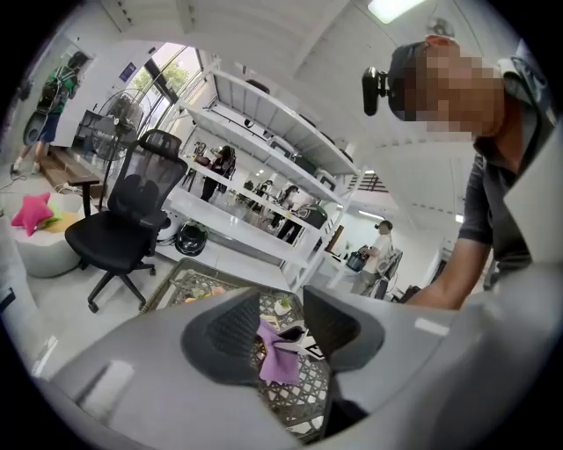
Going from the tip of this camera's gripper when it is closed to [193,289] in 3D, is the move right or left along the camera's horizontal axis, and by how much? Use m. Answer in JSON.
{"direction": "left", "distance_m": 0.332}

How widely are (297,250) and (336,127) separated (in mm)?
1986

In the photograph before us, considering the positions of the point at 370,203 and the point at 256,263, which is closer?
the point at 256,263

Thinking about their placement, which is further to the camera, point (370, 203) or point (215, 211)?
point (370, 203)

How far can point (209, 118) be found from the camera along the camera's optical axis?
809 mm

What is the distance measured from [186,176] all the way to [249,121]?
2419mm

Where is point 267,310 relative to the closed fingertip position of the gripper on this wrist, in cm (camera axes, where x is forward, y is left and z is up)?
(39.6, 7.6, -32.1)

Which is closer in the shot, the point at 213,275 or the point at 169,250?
the point at 213,275

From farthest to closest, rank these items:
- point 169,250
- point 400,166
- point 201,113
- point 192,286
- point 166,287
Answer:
point 400,166 → point 169,250 → point 201,113 → point 192,286 → point 166,287

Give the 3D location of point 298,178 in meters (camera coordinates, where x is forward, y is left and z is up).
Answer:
(1.495, -0.174, 0.522)

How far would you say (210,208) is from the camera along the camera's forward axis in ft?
4.605

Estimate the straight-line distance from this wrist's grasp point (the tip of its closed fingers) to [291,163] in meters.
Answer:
1.147

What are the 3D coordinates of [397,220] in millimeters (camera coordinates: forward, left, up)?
(3736, -3886, 116)

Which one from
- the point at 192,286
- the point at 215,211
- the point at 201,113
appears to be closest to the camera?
the point at 192,286

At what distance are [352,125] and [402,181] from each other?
5.567ft

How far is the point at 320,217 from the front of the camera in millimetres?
1439

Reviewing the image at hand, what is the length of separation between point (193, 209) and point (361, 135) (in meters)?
2.618

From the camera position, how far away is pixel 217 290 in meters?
0.285

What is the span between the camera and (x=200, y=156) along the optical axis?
226.9 centimetres

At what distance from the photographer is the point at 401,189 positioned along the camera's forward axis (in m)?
2.404

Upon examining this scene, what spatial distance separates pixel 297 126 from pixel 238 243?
1.592m

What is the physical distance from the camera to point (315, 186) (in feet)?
4.233

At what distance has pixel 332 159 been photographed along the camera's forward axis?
4.664 ft

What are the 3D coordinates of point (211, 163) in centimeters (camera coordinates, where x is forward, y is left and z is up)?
(239.0, 147.4, 122.4)

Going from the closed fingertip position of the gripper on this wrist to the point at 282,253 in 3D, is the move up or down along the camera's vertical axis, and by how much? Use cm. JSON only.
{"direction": "down", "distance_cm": 27.3}

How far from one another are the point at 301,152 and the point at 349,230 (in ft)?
14.656

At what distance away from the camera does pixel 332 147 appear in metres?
1.182
